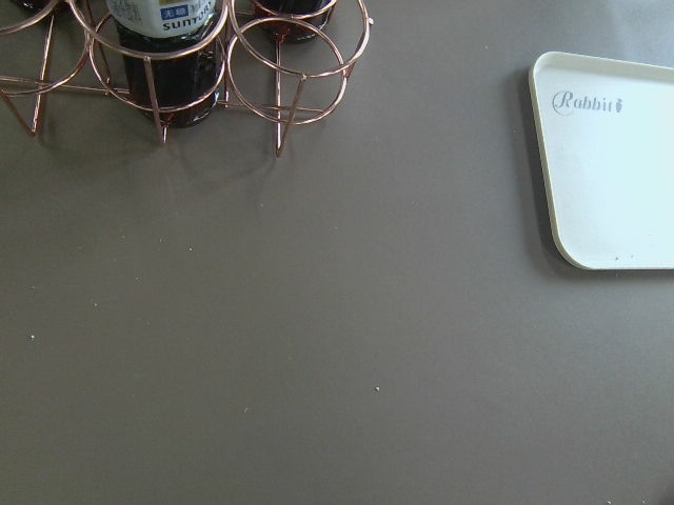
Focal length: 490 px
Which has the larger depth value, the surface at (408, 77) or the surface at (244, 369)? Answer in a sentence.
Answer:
In terms of distance to the camera, between the surface at (408, 77) and the surface at (244, 369) the larger belongs to the surface at (408, 77).
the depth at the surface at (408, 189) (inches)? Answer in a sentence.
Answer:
The surface at (408, 189) appears at a camera distance of 16.4 inches.
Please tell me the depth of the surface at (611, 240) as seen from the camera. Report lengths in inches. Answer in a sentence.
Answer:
From the lens, the surface at (611, 240) is about 18.0 inches away.
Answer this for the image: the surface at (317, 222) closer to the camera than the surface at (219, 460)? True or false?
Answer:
False.
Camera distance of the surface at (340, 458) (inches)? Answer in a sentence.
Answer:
The camera sees the surface at (340, 458) at a depth of 13.9 inches.
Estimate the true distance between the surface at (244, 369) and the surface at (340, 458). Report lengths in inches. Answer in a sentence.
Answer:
distance from the surface at (244, 369) to the surface at (340, 458) is roughly 3.7 inches
